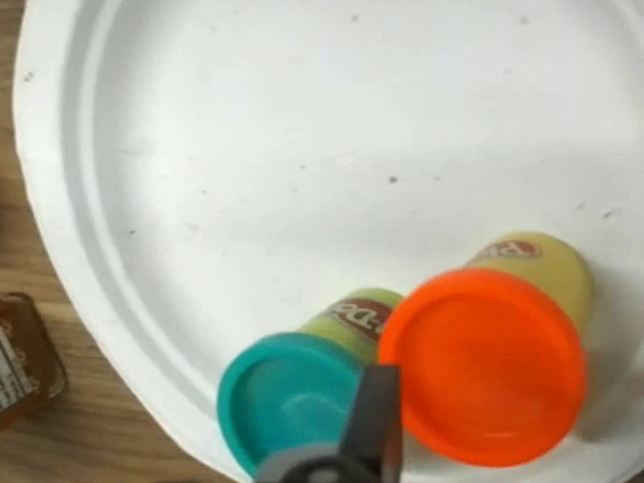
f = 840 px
Q1. Let me know the depth of the white plate at [375, 81].
A1. 0.239 m.

Q2. does the camera sit more than 0.2 m from the surface at [32, 239]
A2. Yes.

Q3. Is the surface at [402, 142] or is the surface at [45, 358] the farther one from the camera?
A3. The surface at [45, 358].

Q4. For the log: distance between the white plate at [375, 81] and the surface at [402, 142]?
A4. 0.019 m.

Q5. distance from camera to the surface at [197, 345]?
A5. 0.293 m.

Q6. What is the depth value of the surface at [344, 198]?
A6. 0.256 m.

Q7. How far away from the viewer does the surface at [348, 261] sit?
A7. 0.263 m.

Q8. At what distance from the camera does the surface at [10, 29] appear?
A8. 0.292 m.

